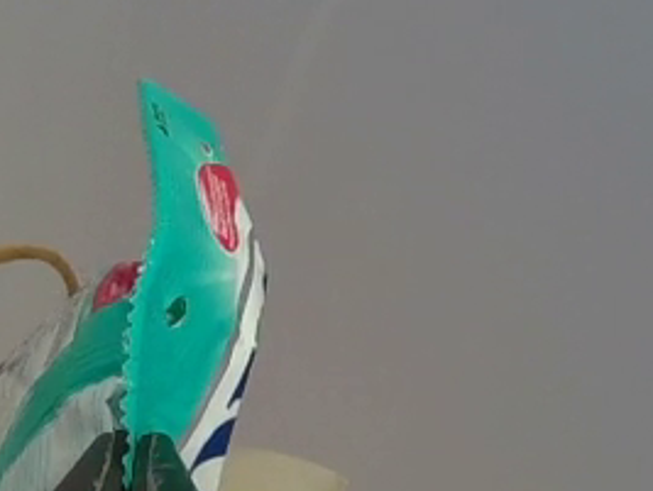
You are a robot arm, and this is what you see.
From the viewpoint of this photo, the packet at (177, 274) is 0.152 m away.
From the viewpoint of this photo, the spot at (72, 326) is 0.177 m away.
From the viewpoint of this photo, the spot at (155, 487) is 0.113 m away.
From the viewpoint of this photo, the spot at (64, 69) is 0.587 m away.
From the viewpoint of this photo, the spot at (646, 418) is 0.430 m away.
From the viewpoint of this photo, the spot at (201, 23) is 0.520 m away.
